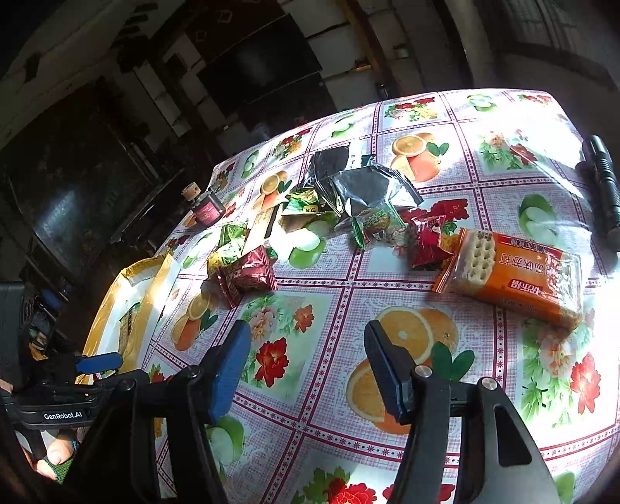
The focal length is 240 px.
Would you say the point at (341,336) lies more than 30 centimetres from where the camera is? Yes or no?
No.

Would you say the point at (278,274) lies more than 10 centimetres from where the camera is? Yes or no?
Yes.

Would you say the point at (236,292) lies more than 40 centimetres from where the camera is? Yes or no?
No.

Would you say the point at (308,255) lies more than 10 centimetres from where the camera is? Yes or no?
Yes.

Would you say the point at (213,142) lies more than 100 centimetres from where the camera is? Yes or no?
Yes.

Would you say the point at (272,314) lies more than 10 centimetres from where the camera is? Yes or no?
Yes.

